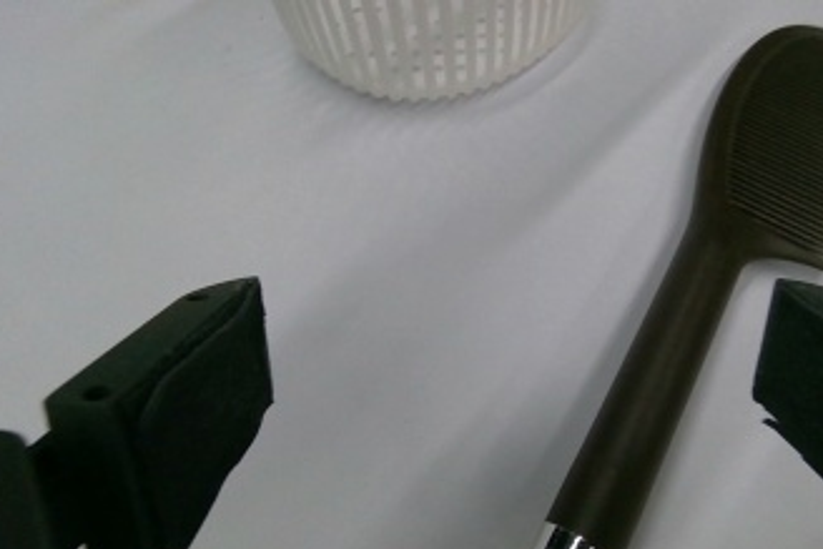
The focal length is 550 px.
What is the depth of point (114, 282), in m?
0.17
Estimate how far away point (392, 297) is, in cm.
16.3
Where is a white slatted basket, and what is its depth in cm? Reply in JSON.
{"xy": [405, 48], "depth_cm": 16.9}
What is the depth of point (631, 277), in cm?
16.5
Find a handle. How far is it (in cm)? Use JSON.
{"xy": [593, 515], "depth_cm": 12.1}
